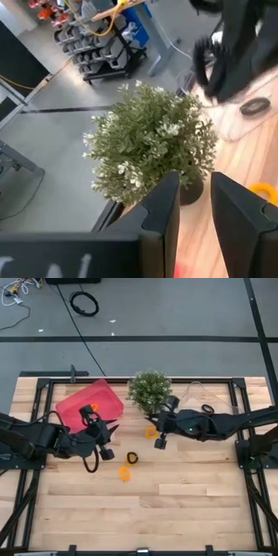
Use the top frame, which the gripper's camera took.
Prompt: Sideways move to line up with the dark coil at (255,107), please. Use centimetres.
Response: right by 15.6 centimetres

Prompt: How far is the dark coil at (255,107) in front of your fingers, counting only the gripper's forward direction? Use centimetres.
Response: 41.0 centimetres

